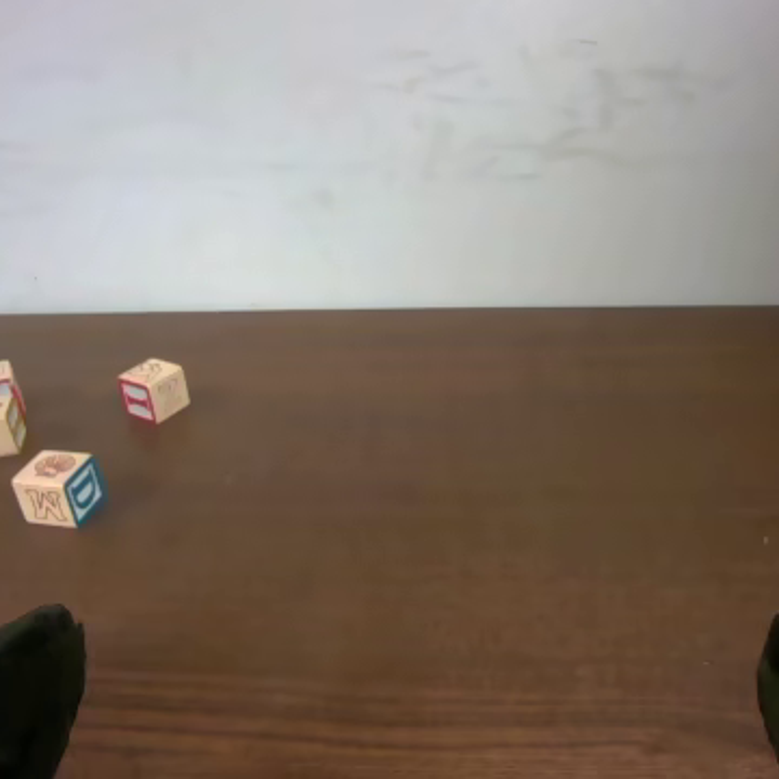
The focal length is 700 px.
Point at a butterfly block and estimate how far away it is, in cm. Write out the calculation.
Location: (61, 485)
Endpoints: (60, 453), (60, 524)
Size in the image = 524 - 453 = 71 px
True size ~ 3.8 cm
Depth = focal length * true size / size in the image = 700 * 3.8 / 71 = 37.5 cm
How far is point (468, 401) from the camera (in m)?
0.490
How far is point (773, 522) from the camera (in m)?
0.372
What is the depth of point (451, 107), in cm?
55.5
